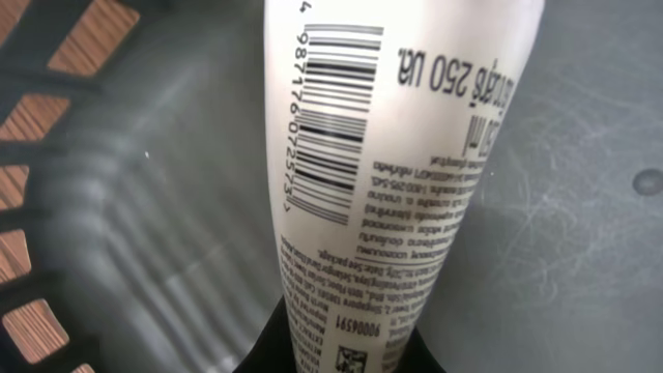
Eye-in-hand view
**The barcode at (344, 45) is how far from the camera?**
54 millimetres.

**how long is the barcode at (344, 45)**
33 millimetres.

